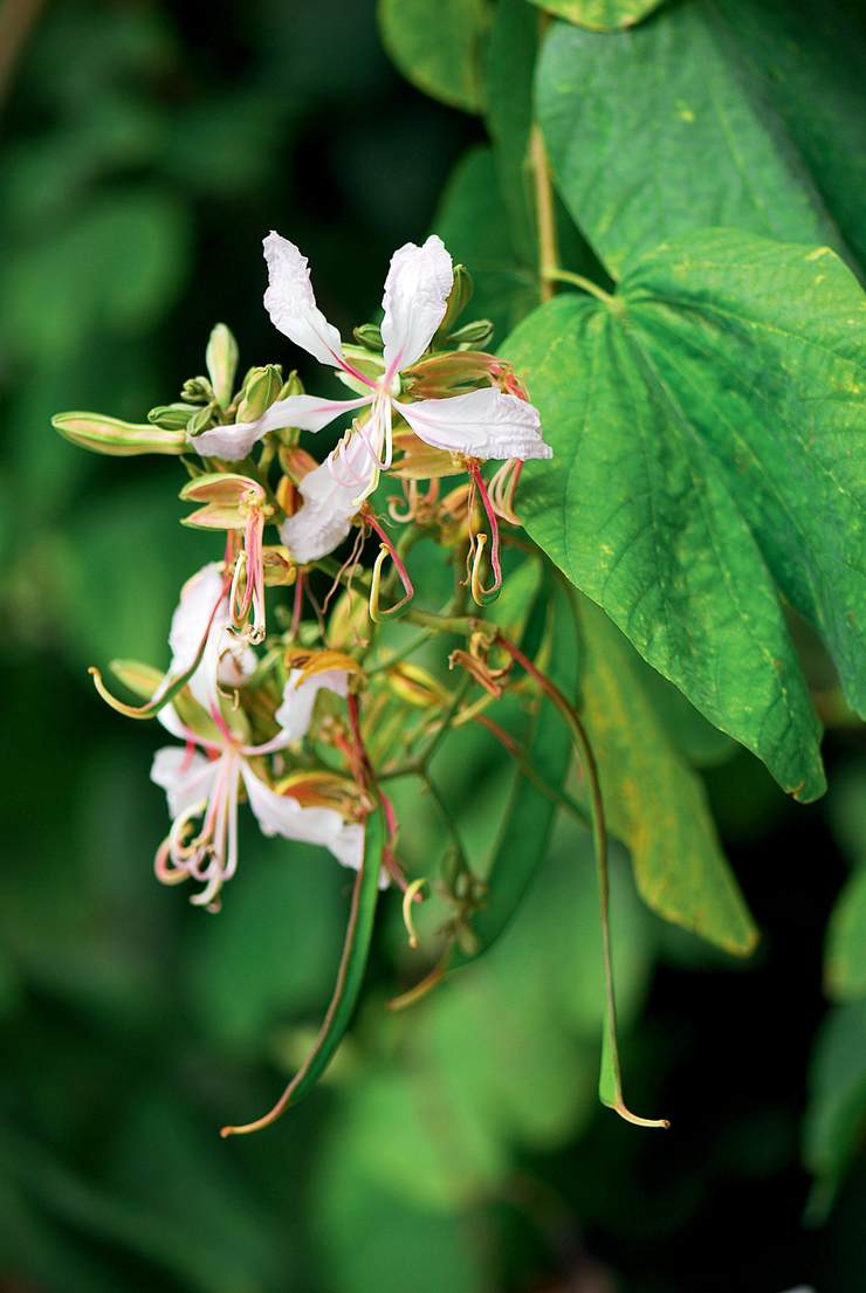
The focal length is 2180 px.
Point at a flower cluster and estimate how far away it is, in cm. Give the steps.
Pixel: (313, 507)
Opposite edges: (210, 906), (432, 238)
Span in pixels = √((432 − 210)² + (906 − 238)²) = 704 px
Actual span ≈ 8.8 cm
Depth = focal length × actual span / span in pixels = 2180 × 8.8 / 704 = 27.2 cm
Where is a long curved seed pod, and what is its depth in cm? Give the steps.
Pixel: (344, 979)
Opposite edges: (259, 1129), (378, 798)
Span in pixels = √((378 − 259)² + (1129 − 798)²) = 352 px
Actual span ≈ 4.5 cm
Depth = focal length × actual span / span in pixels = 2180 × 4.5 / 352 = 27.9 cm
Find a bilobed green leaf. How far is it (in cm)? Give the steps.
Pixel: (655, 797)
Opposite edges: (581, 603), (726, 949)
Span in pixels = √((726 − 581)² + (949 − 603)²) = 375 px
Actual span ≈ 5.6 cm
Depth = focal length × actual span / span in pixels = 2180 × 5.6 / 375 = 32.6 cm
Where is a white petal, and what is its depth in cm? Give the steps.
Pixel: (272, 421)
Opposite edges: (192, 447), (371, 396)
Span in pixels = √((371 − 192)² + (447 − 396)²) = 186 px
Actual span ≈ 2.3 cm
Depth = focal length × actual span / span in pixels = 2180 × 2.3 / 186 = 27.0 cm
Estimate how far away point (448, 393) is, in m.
0.26
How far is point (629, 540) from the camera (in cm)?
26.3
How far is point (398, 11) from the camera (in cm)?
36.8
